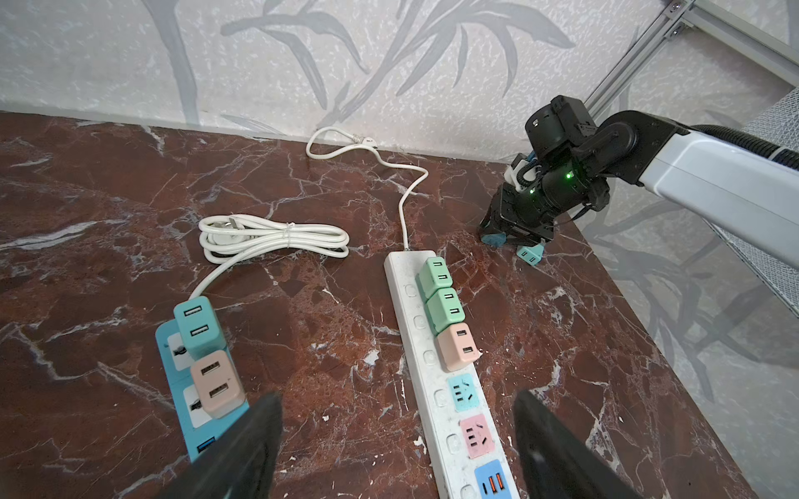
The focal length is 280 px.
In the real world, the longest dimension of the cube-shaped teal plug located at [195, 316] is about 0.047 metres.
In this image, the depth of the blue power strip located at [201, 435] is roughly 0.235 metres.
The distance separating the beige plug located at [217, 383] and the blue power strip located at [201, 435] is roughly 0.054 metres.
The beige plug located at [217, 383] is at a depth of 0.221 metres.
